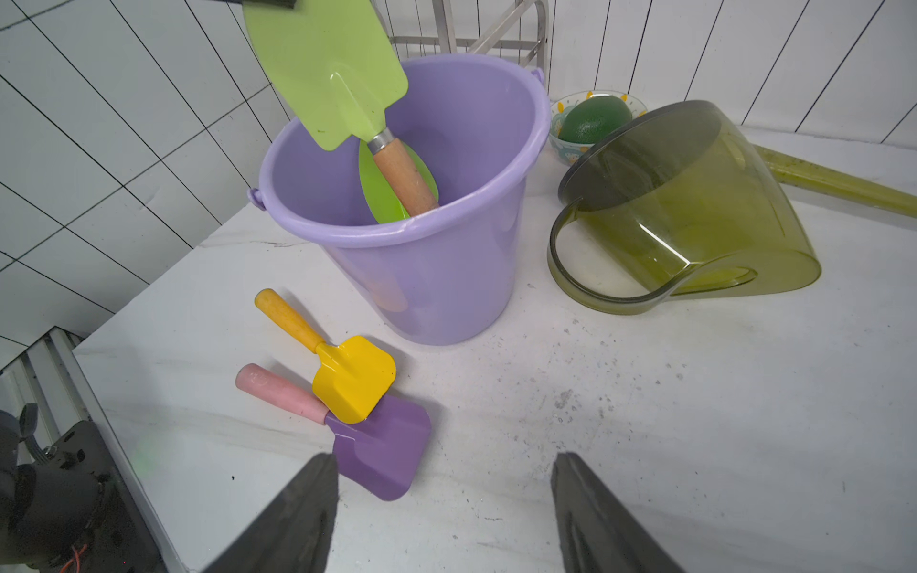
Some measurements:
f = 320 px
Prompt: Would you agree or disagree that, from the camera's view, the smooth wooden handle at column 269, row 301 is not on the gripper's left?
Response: disagree

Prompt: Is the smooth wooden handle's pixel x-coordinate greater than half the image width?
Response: no

